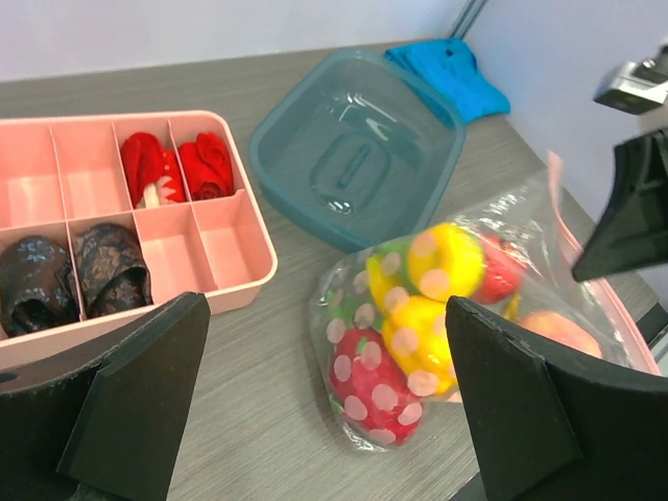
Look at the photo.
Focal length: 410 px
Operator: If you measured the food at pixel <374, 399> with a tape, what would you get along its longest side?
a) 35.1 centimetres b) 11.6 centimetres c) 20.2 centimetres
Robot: b) 11.6 centimetres
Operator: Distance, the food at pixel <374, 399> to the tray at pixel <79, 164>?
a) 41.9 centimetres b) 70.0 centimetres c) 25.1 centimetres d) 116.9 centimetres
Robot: a) 41.9 centimetres
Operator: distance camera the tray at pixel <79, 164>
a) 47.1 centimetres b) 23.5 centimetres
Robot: a) 47.1 centimetres
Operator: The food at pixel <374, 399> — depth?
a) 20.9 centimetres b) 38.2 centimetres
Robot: b) 38.2 centimetres
